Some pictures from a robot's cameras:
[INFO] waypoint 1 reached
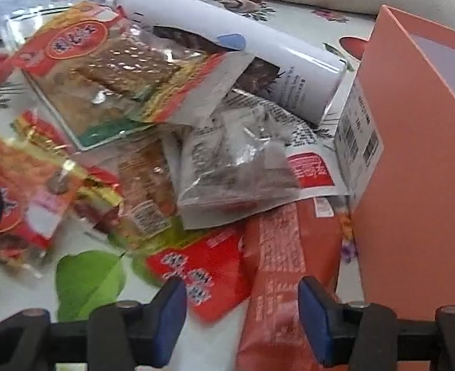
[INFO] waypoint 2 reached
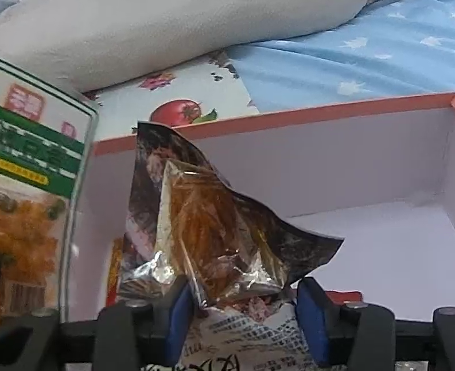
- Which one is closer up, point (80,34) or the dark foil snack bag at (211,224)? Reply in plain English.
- the dark foil snack bag at (211,224)
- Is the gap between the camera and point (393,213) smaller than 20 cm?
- Nope.
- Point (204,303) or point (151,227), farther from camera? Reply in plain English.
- It's point (151,227).
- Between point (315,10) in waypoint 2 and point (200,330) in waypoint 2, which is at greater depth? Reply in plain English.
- Farther: point (315,10) in waypoint 2
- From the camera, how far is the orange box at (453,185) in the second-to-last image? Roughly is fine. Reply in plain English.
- About 15 cm.
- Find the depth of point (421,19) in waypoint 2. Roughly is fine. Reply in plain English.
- Its depth is about 68 cm.
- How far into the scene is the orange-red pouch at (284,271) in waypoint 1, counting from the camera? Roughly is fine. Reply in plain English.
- Around 20 cm.
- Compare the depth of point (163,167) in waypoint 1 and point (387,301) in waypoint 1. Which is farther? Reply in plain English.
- Point (163,167) in waypoint 1 is further away.
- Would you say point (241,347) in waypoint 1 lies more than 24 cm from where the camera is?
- Nope.
